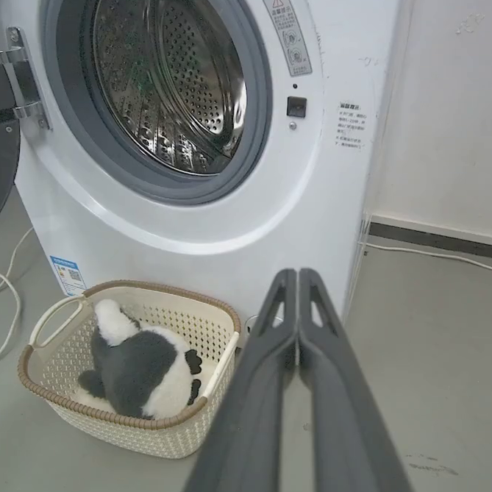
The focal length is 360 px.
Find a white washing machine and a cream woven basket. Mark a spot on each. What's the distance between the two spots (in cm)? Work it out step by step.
White washing machine: pixel (200, 185), depth ≈ 52.4 cm
Cream woven basket: pixel (197, 315), depth ≈ 63.6 cm
Difference across the image ≈ 20.9 cm
Depth difference = 63.6 - 52.4 = 11.2 cm
Total distance = √(difference across the image² + depth difference²) = √(20.9² + 11.2²) = 23.7 cm
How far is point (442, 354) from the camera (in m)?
0.735
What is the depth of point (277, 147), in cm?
45.1
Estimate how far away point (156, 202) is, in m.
0.569
